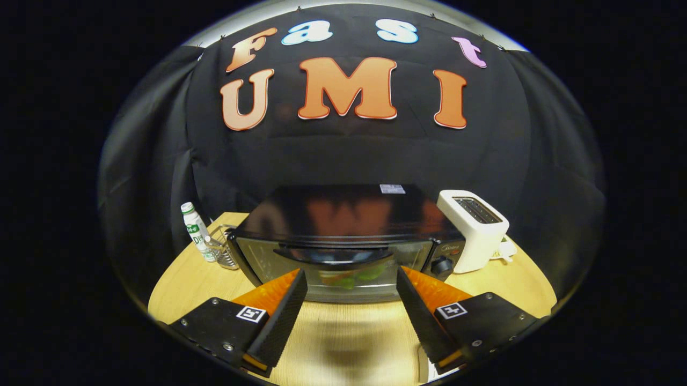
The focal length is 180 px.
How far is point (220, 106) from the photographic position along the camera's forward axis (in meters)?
0.49

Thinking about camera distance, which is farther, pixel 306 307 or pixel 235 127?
pixel 235 127

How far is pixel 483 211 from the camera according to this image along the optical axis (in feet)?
1.01

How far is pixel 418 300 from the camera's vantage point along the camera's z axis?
0.09 m

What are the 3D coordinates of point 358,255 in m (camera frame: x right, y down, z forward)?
(0.010, 0.068, 0.179)

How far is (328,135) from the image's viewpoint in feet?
1.84

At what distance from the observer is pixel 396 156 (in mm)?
587

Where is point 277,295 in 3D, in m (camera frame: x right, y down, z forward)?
(-0.049, 0.075, 0.096)

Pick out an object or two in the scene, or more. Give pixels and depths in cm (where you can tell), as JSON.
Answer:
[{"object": "bottle", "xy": [194, 230]}, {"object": "toaster oven", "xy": [343, 236], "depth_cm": 20.0}, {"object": "wire basket", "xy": [223, 252]}, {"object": "bench", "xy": [349, 338]}, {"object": "wooden table", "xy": [204, 279]}, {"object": "white toaster", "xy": [475, 230], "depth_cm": 27.2}]

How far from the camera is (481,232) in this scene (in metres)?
0.27

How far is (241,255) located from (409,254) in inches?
8.75

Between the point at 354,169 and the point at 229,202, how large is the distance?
0.60 m

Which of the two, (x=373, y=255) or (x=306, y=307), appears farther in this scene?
(x=306, y=307)

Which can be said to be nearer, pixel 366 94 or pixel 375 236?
pixel 375 236

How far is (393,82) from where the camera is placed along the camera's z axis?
46.8cm

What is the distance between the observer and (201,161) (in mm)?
603

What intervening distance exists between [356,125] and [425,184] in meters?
0.36

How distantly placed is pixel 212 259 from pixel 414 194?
0.52 meters
